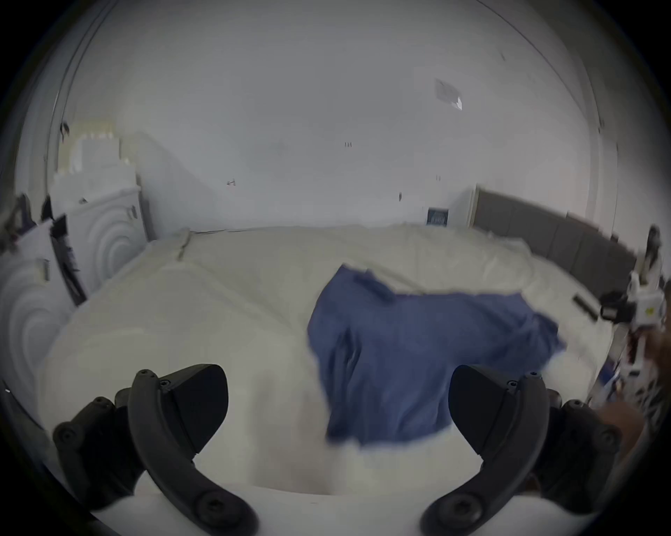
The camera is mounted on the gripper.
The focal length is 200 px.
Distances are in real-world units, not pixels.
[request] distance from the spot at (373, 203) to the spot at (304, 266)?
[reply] 714 mm
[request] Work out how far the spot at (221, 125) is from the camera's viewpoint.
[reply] 782 mm
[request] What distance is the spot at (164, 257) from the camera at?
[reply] 651 mm
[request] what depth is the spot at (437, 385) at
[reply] 250 mm
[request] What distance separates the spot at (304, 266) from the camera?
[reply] 614 mm
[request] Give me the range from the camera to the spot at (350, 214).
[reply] 1136 mm
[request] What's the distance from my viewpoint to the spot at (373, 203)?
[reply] 1130 mm
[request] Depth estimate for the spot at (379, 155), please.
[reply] 1004 mm
